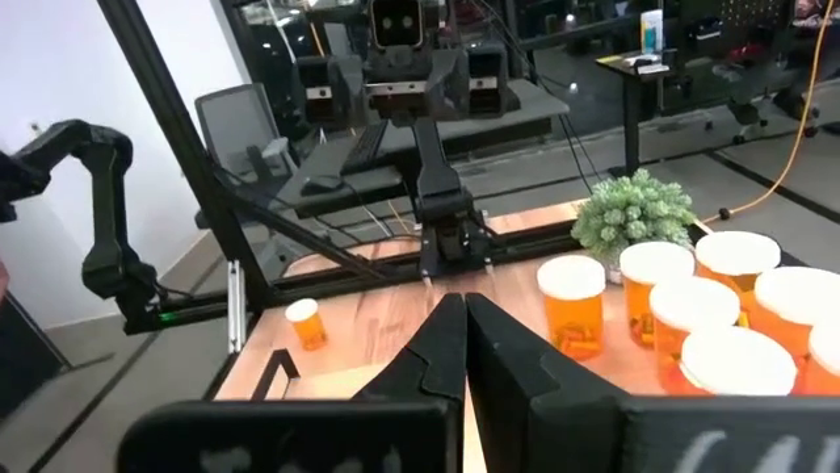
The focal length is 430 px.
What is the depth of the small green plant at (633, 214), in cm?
55.0
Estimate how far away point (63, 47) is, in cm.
253.6
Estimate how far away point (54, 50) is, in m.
2.50
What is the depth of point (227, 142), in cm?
264.9
